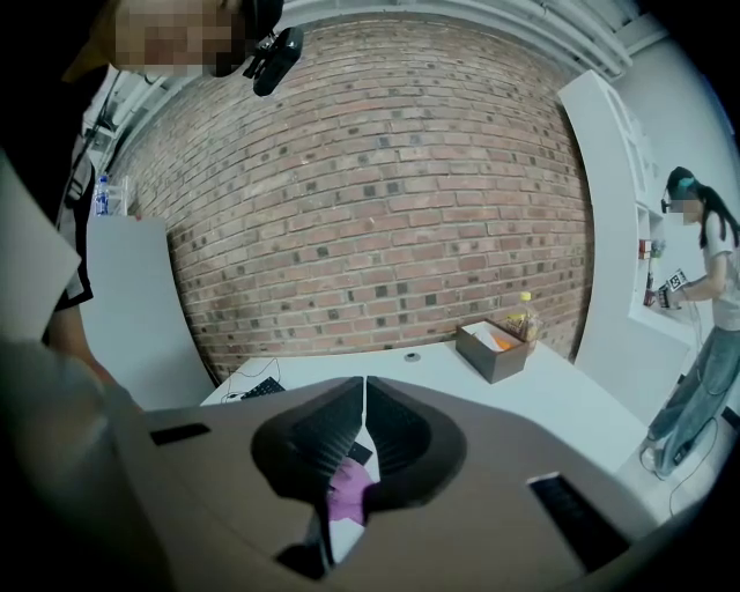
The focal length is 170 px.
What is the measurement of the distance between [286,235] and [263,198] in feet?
0.583

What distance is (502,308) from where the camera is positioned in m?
0.625

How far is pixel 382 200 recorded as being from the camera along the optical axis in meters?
0.548

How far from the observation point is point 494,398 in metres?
0.334

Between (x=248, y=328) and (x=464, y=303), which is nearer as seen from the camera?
(x=464, y=303)

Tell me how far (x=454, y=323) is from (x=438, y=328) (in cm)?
7.0

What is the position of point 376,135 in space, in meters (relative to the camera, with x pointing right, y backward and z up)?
(0.023, -0.491, 0.545)

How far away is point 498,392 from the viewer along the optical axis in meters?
0.345

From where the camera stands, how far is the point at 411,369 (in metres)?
0.519

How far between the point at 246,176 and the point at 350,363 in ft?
2.713

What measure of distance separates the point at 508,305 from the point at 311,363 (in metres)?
0.839

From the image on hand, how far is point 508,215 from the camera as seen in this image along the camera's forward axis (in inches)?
21.27

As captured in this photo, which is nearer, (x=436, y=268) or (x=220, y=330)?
(x=436, y=268)

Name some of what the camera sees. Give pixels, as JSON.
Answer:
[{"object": "cloth", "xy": [348, 496]}, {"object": "brown box", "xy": [496, 350]}, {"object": "person", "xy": [725, 289]}]

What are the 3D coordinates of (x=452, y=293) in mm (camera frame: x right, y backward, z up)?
(311, -617, -7)

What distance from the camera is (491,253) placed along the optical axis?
577mm

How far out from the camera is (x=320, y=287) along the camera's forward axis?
62.2 centimetres

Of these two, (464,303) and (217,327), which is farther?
(217,327)
